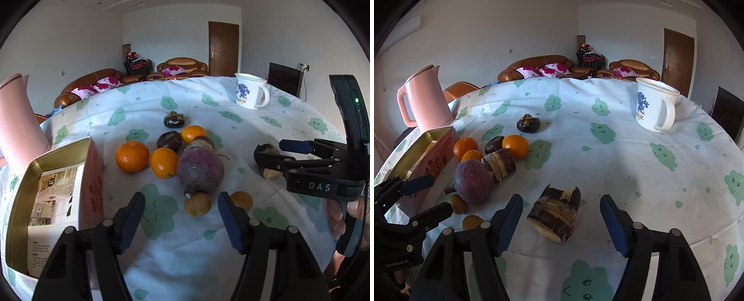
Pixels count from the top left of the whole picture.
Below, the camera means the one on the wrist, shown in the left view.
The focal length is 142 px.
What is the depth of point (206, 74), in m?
2.965
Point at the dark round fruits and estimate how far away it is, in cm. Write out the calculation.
Position in the image: (169, 139)
Edges: (158, 137), (182, 143)
Span in pixels = sqrt((182 - 158)^2 + (143 - 137)^2) = 25 px
Real span ≈ 3.8 cm
Distance = focal length * real span / span in pixels = 142 * 3.8 / 25 = 21.6 cm
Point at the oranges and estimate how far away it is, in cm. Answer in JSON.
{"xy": [132, 156], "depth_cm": 17.2}
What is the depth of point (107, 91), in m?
0.344
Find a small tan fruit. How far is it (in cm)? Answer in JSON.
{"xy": [197, 203], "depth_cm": 12.8}
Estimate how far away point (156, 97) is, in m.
0.373
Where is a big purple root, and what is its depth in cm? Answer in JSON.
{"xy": [200, 167], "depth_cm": 13.4}
